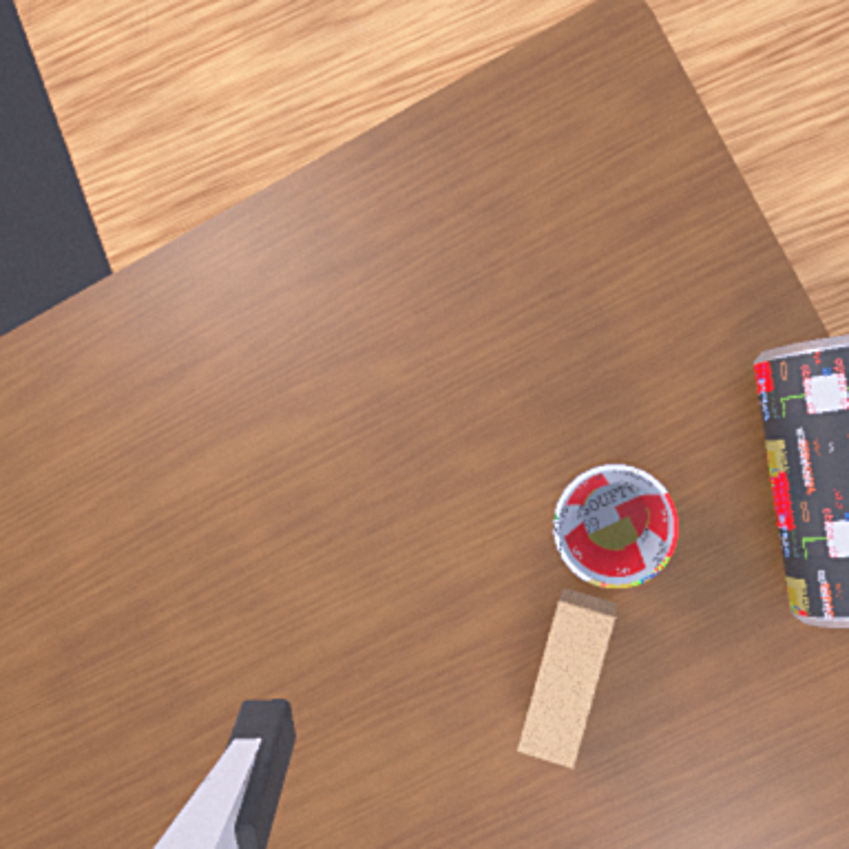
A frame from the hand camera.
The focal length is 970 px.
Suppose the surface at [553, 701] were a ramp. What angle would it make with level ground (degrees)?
0

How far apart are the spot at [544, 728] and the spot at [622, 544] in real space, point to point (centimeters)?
9.5

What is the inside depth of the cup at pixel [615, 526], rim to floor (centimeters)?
6.1

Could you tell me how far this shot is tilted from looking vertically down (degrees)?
11

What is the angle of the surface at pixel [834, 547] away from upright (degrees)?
61

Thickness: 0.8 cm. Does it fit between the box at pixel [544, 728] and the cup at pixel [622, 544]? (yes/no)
Yes.

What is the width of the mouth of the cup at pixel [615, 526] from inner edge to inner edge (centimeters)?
4.9

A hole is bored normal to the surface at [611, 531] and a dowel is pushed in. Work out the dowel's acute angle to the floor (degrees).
89

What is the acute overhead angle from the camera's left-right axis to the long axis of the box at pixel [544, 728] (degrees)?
74

